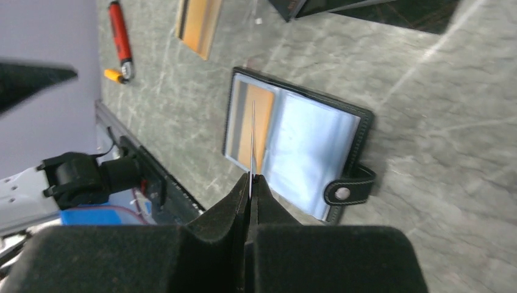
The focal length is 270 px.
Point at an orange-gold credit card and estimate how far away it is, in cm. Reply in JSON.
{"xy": [202, 19], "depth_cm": 29.7}
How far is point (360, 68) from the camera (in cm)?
18.9
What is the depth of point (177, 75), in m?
0.374
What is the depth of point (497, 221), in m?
0.149
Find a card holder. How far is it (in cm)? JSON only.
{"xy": [311, 127], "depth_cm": 21.7}
